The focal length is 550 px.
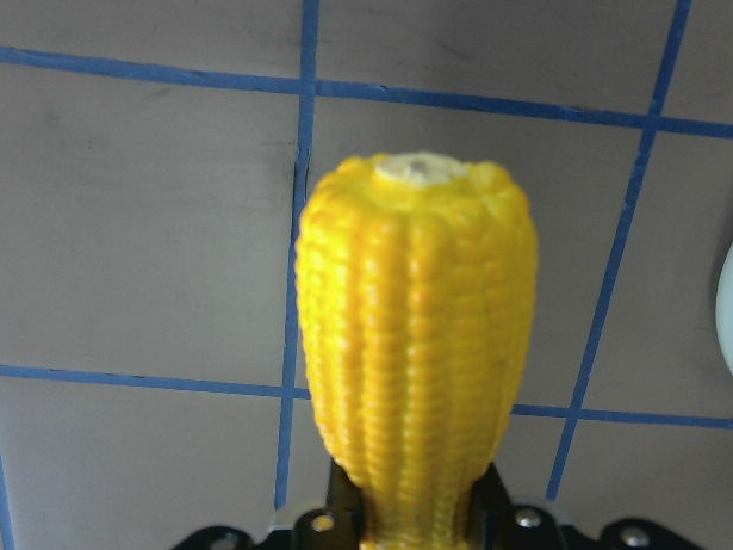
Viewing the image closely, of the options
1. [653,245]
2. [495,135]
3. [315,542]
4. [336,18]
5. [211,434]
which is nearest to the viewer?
[315,542]

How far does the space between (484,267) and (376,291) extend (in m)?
0.022

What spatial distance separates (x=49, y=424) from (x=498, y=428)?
0.446 m

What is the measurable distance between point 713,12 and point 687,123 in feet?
0.235

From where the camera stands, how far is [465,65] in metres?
0.369

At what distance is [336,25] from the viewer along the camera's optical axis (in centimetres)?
35.9

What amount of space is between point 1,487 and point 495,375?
52.3 cm

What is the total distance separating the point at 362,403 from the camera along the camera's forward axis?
0.404 ft

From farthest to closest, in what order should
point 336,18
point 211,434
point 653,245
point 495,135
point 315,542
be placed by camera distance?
point 211,434 > point 653,245 > point 495,135 > point 336,18 > point 315,542

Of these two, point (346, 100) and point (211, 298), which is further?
point (211, 298)

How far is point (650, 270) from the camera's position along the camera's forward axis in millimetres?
423

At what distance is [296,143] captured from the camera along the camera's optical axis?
0.384m

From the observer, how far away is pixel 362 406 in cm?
12.3

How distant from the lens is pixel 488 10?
0.358 m

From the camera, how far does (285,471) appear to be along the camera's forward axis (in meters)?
0.479

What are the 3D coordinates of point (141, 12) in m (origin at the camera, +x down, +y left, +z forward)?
(-0.169, 0.145, 0.353)

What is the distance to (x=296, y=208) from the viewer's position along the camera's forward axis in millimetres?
399

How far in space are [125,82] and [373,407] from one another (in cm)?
33.4

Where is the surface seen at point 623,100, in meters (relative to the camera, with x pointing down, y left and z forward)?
(-0.120, -0.178, 0.380)

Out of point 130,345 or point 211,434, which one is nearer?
point 130,345

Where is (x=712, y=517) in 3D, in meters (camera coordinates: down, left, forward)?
(0.225, -0.321, 0.510)

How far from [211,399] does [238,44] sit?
0.272 meters

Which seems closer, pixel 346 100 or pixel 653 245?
pixel 346 100
